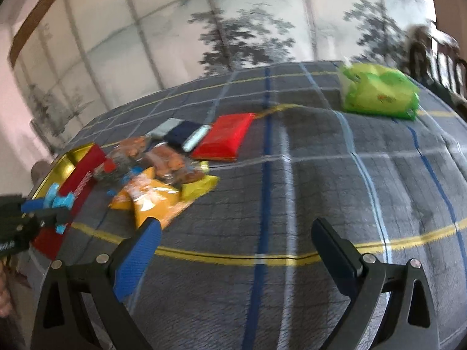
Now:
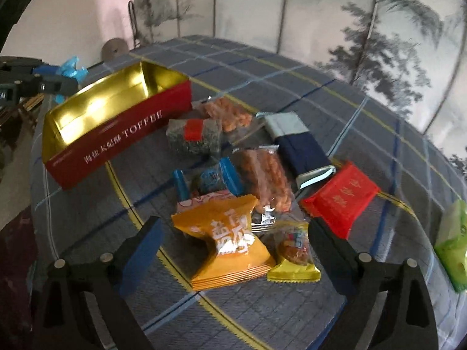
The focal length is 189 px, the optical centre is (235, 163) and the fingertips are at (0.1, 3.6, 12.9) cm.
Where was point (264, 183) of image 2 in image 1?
[159, 160]
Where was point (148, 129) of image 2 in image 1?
[88, 188]
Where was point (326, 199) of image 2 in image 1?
[208, 143]
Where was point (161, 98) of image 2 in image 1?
[83, 162]
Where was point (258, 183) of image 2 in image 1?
[154, 162]
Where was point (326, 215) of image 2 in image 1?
[212, 151]
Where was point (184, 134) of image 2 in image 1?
[104, 169]
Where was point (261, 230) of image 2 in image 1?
[168, 183]
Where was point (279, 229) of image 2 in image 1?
[178, 175]
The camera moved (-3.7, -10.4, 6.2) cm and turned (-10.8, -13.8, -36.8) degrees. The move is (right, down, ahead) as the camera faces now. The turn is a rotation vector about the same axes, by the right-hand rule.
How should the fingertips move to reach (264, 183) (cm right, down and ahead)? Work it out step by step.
In image 1: (159, 160)
Lens distortion: small
Without the rotation = (159, 160) rotated by (10.8, 13.8, 36.8) degrees = (231, 97)
Disparity in y = 97 - 183 = -86 px
Pixels from centre = 97 - 163 = -66 px
Depth = (focal length * move down - pixels from centre * move ahead) / disparity = (189 * (-10.4) - (-66) * 6.2) / (-86) = (-1965.6 - (-409.2)) / (-86) = -1556.4 / (-86) = 18.1 cm
Right of the camera = (x - centre x) * depth / focal length = (264 - 235) * 18.1 / 189 = 2.8 cm
Down from the camera = (y - centre y) * depth / focal length = (183 - 163) * 18.1 / 189 = 1.9 cm
Offset = (right, down, depth) - fingertips = (2.8, 1.9, 18.1) - (0.1, 3.6, 12.9) = (2.7, -1.7, 5.2) cm
Between the fingers? no
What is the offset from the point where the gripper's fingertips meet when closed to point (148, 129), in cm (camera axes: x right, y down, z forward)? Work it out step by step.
In image 1: (88, 188)
Lens distortion: too large to triangulate
Estimated depth ~ 23.3 cm
Right of the camera ~ -11.7 cm
Down from the camera ~ -4.5 cm
Offset = (right, down, depth) - fingertips = (-11.7, -4.5, 23.3) - (0.1, 3.6, 12.9) = (-11.8, -8.1, 10.4) cm
Between the fingers? no
